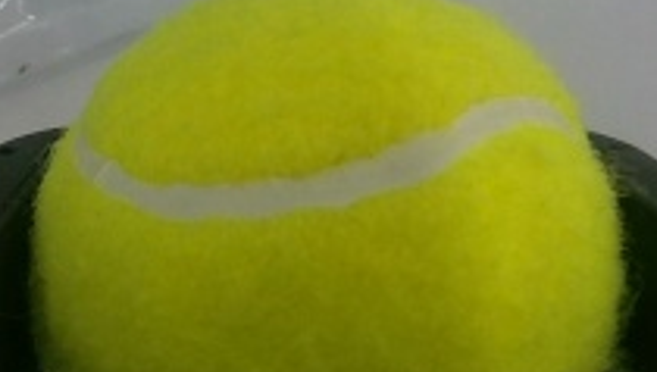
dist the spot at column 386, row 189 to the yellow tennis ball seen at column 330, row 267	9 millimeters
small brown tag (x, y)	not in the image
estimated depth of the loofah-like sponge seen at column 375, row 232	no loofah-like sponge in view
